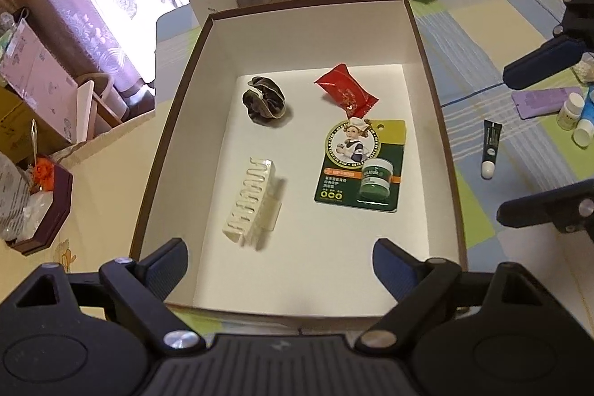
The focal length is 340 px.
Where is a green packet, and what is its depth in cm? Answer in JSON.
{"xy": [361, 178], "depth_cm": 33.8}
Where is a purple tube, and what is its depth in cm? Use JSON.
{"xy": [531, 102], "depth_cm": 34.1}
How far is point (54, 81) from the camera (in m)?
1.025
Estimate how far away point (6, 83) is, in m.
0.711
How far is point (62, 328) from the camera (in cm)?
5.5
